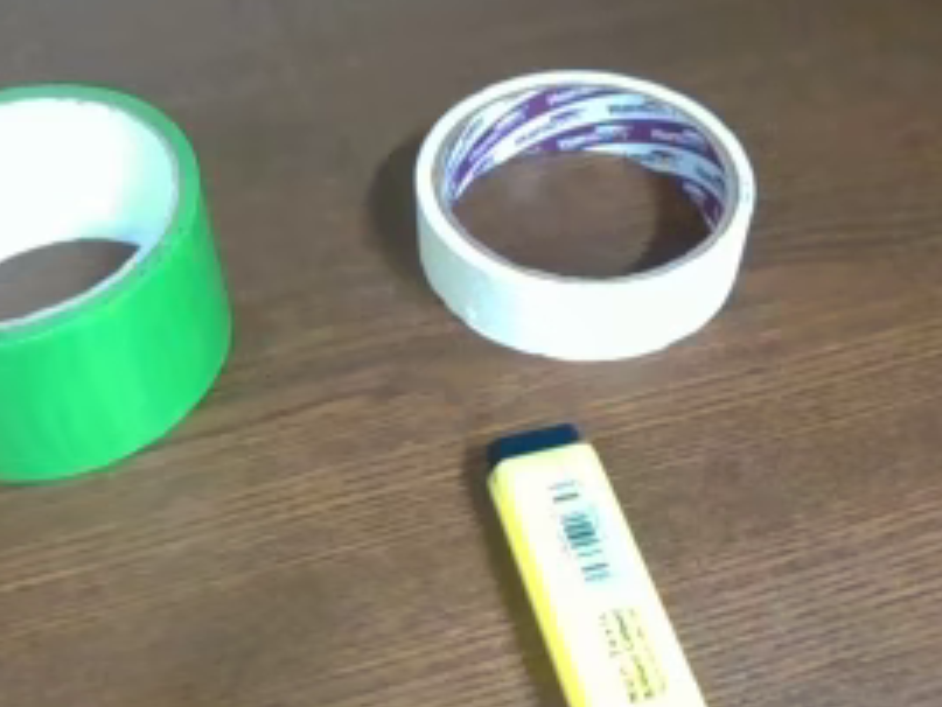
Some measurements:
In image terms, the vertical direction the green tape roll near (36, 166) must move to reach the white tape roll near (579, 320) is down.
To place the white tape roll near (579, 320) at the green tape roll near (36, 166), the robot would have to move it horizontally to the left in the image.
